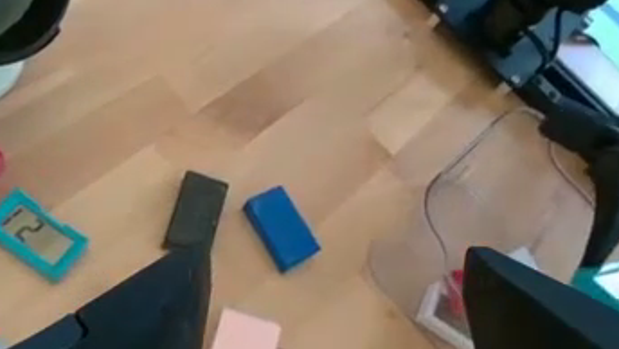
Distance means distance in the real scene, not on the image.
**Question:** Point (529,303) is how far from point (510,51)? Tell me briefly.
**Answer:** Estimated: 613mm.

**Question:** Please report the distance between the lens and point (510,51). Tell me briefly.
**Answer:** Close to 647mm.

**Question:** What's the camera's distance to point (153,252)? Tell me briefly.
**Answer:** About 425mm from the camera.

